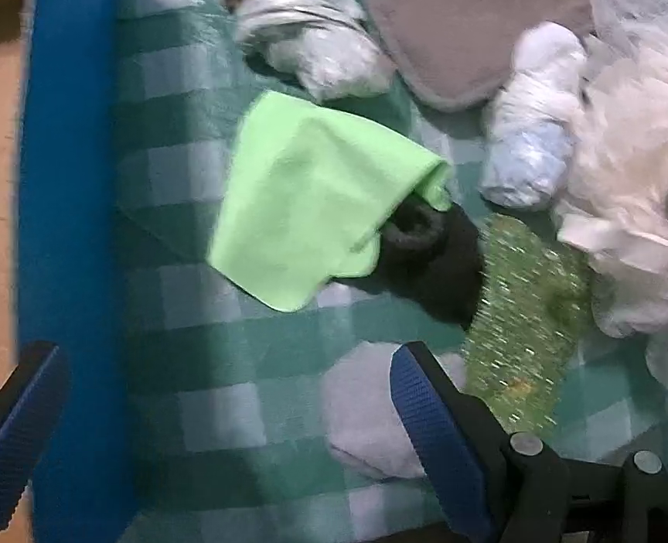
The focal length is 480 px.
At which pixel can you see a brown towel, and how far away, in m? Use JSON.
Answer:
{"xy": [486, 6], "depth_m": 0.226}

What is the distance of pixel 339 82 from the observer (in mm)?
186

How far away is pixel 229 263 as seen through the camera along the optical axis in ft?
0.661

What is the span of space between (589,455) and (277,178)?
22.7 cm

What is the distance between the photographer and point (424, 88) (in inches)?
8.79

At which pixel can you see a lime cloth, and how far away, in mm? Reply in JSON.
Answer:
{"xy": [308, 199], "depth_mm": 200}

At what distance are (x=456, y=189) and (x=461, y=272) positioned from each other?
5.8cm

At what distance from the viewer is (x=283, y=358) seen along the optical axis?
21.0 cm

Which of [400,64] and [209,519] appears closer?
[209,519]

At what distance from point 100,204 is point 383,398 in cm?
13.9

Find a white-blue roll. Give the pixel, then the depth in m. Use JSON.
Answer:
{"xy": [533, 130], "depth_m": 0.197}

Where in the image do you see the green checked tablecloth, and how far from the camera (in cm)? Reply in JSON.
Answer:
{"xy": [200, 354], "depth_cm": 20.5}

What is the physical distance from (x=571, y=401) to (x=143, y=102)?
27.7 centimetres

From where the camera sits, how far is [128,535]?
7.31 inches

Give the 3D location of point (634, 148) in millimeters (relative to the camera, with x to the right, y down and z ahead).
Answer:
(128, -45, 164)

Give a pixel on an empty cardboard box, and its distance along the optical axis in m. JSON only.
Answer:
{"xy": [61, 176], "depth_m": 0.135}

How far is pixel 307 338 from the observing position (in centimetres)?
21.3

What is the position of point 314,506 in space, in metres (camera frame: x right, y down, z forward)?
(-0.004, 0.109, 0.203)

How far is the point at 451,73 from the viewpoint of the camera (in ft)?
0.729

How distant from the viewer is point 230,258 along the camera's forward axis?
20.1 centimetres

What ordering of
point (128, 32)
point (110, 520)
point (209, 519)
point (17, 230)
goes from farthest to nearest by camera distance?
point (128, 32), point (209, 519), point (110, 520), point (17, 230)

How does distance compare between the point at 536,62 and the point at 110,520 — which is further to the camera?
the point at 536,62

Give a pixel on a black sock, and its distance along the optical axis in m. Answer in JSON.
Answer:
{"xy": [432, 261], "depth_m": 0.190}
